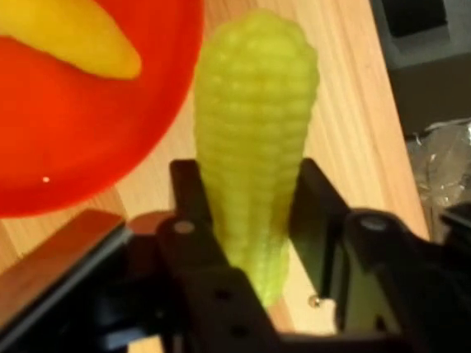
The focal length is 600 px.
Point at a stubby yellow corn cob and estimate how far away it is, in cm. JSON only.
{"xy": [256, 70], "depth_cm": 13.6}
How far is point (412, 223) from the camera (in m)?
0.299
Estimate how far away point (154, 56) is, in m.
0.269
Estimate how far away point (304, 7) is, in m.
0.268
